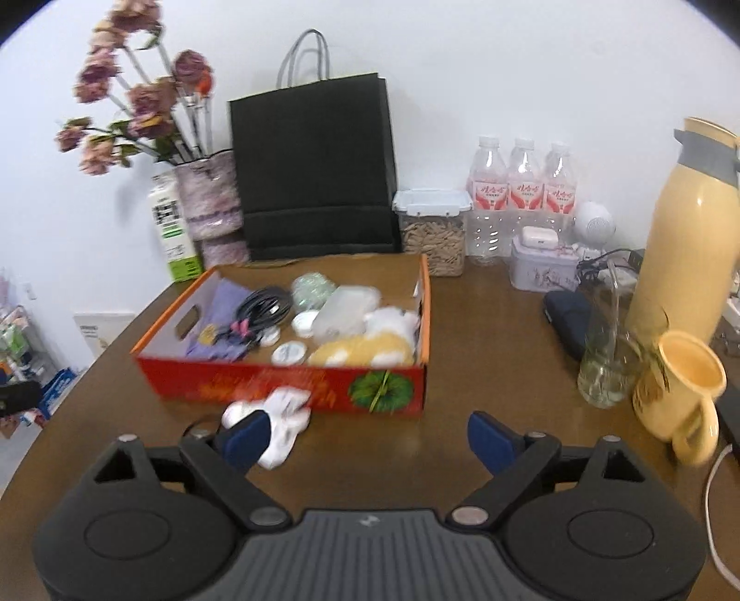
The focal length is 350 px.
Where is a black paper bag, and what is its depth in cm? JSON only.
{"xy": [314, 159], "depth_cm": 46.0}
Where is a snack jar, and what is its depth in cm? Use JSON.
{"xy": [430, 216], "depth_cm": 48.7}
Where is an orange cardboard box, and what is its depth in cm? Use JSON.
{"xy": [399, 276], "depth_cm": 48.3}
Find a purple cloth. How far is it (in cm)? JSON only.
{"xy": [230, 295], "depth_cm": 47.3}
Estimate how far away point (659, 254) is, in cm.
29.5
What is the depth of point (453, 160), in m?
0.522
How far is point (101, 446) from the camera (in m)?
0.306
